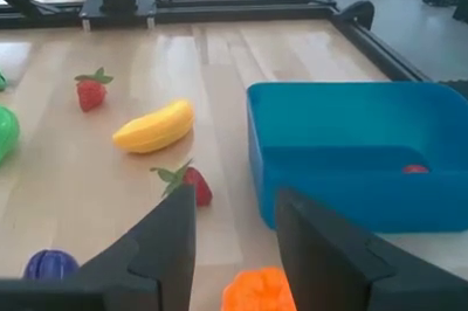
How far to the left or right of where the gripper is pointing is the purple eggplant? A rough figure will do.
Roughly 100 mm left.
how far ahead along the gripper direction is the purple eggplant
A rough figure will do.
97 mm or so.
